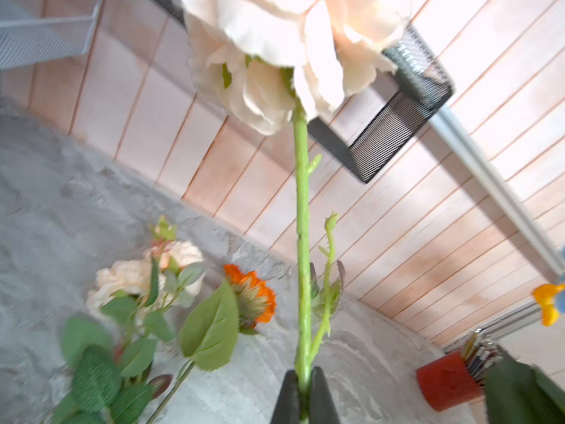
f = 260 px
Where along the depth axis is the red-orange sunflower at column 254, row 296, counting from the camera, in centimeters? That's 36.2 centimeters.
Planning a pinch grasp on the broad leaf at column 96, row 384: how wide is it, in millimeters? Just about 40 millimeters.
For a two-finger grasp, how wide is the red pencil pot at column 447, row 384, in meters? About 0.111 meters across.
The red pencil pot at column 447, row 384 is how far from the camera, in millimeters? About 569 millimeters from the camera.
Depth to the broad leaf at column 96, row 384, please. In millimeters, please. 242 millimeters from the camera.
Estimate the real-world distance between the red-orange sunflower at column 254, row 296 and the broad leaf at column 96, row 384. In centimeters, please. Approximately 18.0 centimeters.
